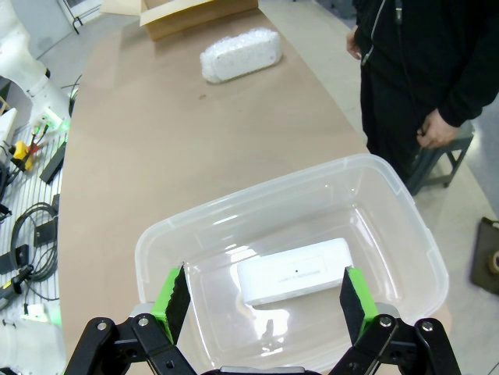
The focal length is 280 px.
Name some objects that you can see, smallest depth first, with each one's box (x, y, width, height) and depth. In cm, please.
white rectangular box: [237, 238, 115, 67]; 30.4 cm
clear plastic bin: [136, 155, 312, 216]; 38.9 cm
bubble-wrapped package: [200, 27, 82, 57]; 52.7 cm

